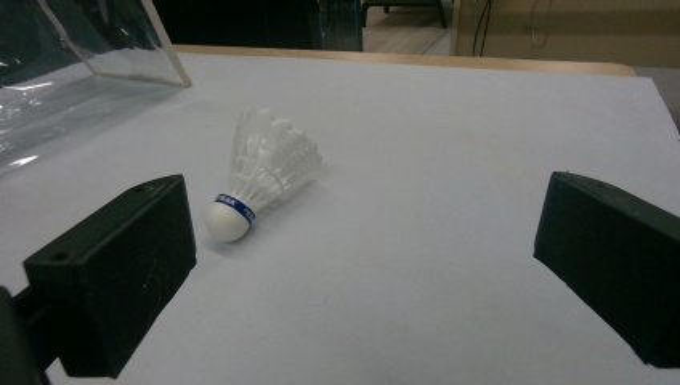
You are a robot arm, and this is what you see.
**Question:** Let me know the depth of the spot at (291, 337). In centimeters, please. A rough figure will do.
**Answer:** 16 cm.

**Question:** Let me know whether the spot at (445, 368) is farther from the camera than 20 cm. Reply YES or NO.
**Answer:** NO.

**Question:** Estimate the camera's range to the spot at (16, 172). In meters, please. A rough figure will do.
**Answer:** Approximately 0.31 m.

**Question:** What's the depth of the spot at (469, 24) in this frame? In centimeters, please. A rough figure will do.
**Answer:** Approximately 141 cm.

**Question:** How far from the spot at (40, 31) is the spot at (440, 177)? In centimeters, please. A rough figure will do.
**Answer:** Straight line: 68 cm.

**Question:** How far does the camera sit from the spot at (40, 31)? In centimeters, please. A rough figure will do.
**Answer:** Estimated at 56 cm.

